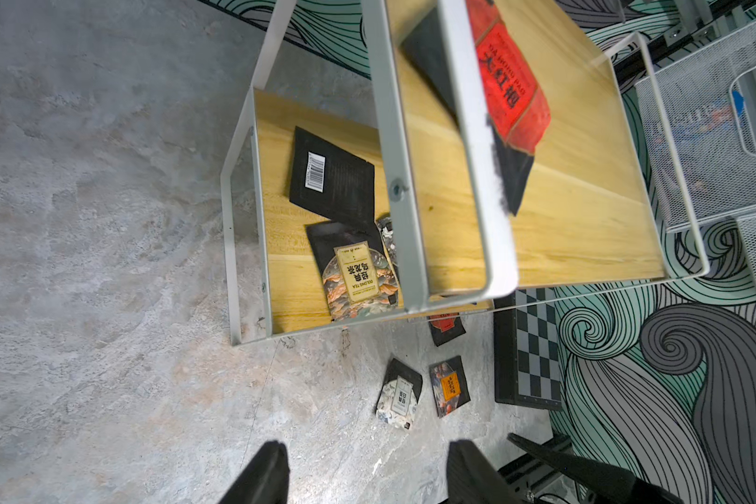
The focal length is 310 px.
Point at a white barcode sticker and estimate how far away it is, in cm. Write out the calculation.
Location: (316, 161)
Opposite edges: (313, 189), (317, 154)
Apparent size = √((317 - 313)² + (189 - 154)²) = 35 px
True size ≈ 3.4 cm
Depth = focal length × true size / apparent size = 310 × 3.4 / 35 = 30.1 cm
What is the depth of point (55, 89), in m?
0.321
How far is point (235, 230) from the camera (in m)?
0.398
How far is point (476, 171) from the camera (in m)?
0.084
